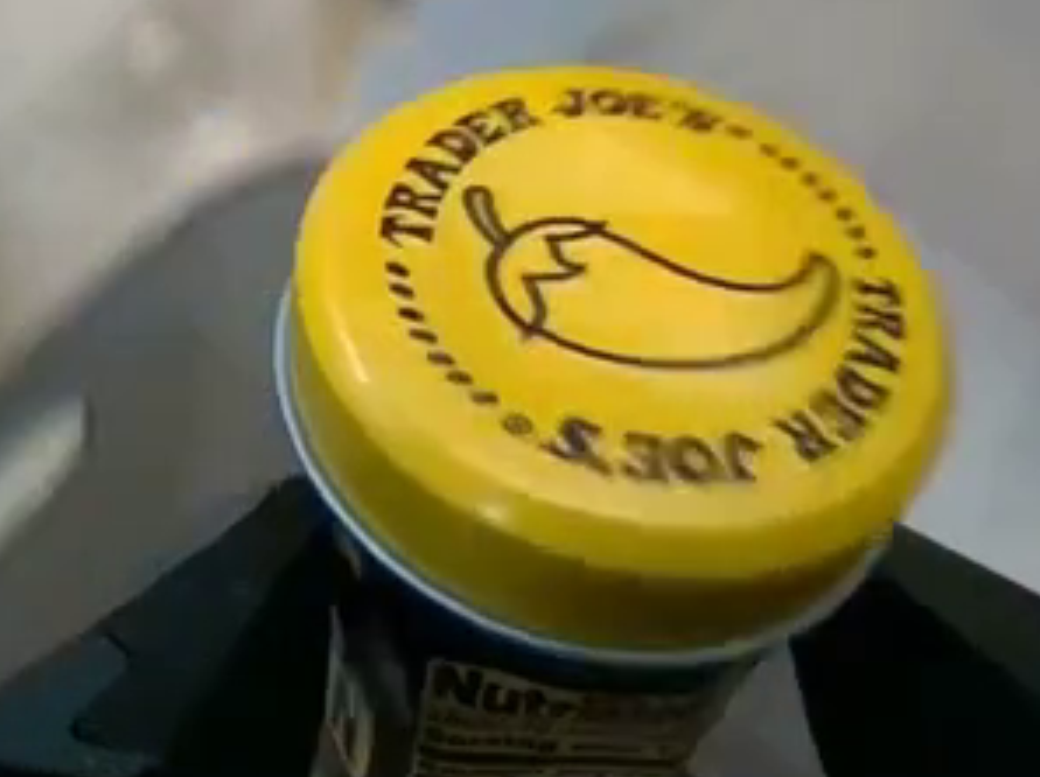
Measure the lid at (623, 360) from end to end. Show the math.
True size: about 4.3 cm
Opposite edges: (292, 319), (946, 401)
Apparent size = sqrt((946 - 292)^2 + (401 - 319)^2) = 659 px
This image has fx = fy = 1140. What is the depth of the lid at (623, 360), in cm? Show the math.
Depth = focal length * true size / apparent size = 1140 * 4.3 / 659 = 7.4 cm
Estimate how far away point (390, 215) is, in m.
0.08
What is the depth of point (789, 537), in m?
0.07
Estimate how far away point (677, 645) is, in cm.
7.1
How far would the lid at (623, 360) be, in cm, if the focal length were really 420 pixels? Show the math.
Depth = focal length * true size / apparent size = 420 * 4.3 / 659 = 2.7 cm
